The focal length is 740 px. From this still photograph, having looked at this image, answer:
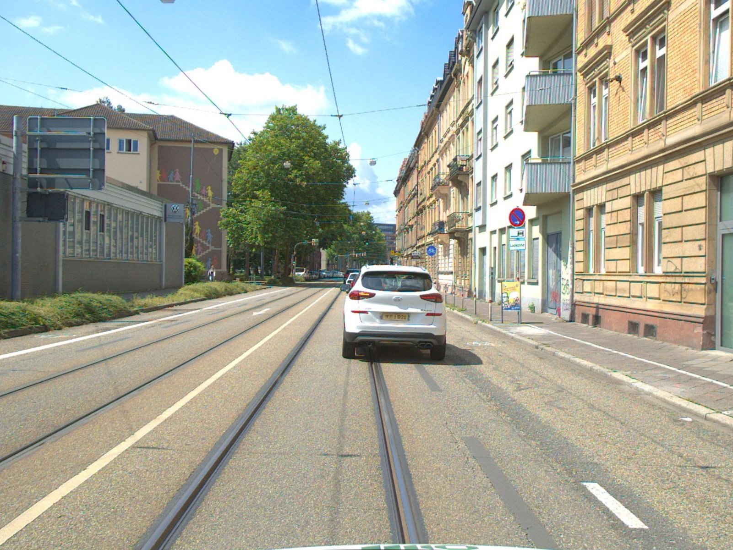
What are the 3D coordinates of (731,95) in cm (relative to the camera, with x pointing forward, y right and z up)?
(1378, 688, 323)

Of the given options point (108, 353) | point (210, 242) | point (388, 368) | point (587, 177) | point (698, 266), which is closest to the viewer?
point (388, 368)

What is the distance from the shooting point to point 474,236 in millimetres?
43245

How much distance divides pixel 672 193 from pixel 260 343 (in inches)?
380

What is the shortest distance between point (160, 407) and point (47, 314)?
12.6m

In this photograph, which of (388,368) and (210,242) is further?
(210,242)

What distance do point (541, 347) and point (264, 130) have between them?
61.1 metres

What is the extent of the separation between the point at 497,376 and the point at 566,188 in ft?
45.4

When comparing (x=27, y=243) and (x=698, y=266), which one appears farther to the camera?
(x=27, y=243)

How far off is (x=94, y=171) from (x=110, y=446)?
24.2m

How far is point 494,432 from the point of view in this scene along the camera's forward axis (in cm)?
713

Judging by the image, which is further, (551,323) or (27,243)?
(27,243)

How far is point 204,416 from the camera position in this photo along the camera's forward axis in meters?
7.71

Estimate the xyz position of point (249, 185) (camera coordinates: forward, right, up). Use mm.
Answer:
(71456, -11237, 8184)

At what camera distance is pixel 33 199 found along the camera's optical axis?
2826 cm

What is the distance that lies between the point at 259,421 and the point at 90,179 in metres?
23.0

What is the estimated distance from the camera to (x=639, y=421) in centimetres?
793

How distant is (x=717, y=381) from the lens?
10536 mm

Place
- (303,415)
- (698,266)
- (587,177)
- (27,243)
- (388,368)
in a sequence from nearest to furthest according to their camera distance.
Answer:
(303,415), (388,368), (698,266), (587,177), (27,243)

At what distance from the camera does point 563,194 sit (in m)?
24.6

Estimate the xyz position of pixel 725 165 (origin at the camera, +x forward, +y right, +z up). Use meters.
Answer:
(14.07, 6.89, 2.00)

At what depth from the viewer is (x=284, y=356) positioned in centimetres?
1332

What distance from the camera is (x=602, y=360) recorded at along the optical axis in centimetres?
1315
